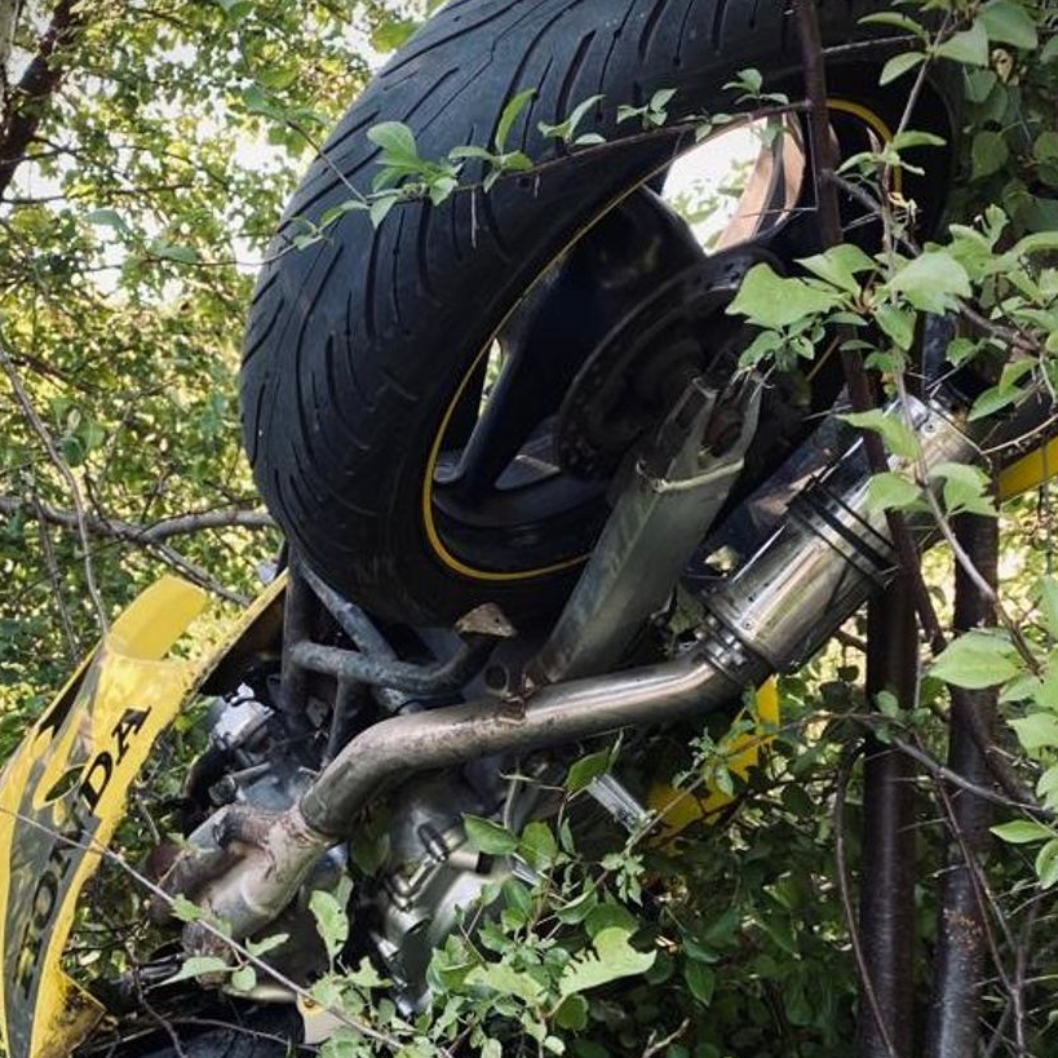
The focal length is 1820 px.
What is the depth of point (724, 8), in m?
1.336
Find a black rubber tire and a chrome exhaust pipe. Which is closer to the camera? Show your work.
Black rubber tire: at (483, 249), depth ≈ 134.9 cm
Chrome exhaust pipe: at (702, 680), depth ≈ 154.7 cm
Depths: 134.9 < 154.7
Closer to the camera: black rubber tire
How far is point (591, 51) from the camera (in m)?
1.335
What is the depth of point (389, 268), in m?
1.374
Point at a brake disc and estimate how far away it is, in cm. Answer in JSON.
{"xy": [650, 363], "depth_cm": 159.4}
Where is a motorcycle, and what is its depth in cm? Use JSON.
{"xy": [474, 525], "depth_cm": 164.4}
